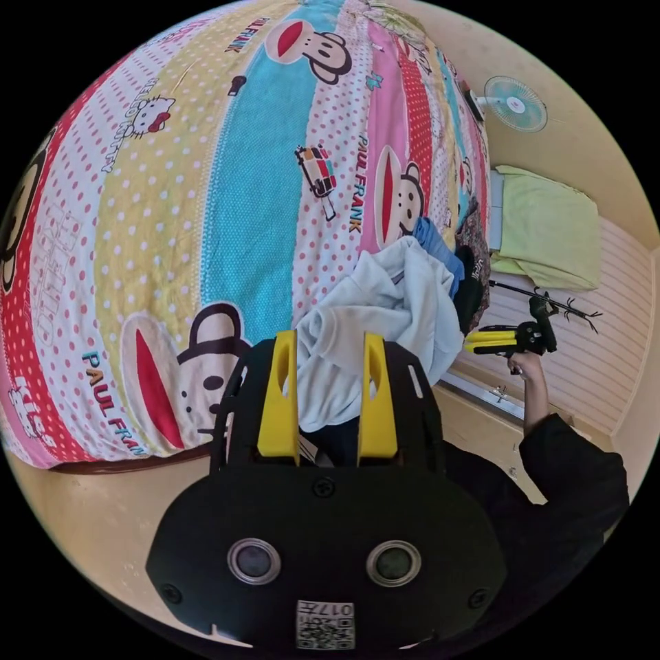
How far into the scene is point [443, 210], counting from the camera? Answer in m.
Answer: approx. 0.358 meters
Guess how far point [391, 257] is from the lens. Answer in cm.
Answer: approx. 26.7 centimeters
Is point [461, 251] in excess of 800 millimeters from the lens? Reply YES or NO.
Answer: NO
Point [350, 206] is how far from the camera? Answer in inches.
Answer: approx. 8.6 inches
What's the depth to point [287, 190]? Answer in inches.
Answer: approx. 6.4 inches
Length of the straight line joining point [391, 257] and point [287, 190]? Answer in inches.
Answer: approx. 6.8 inches
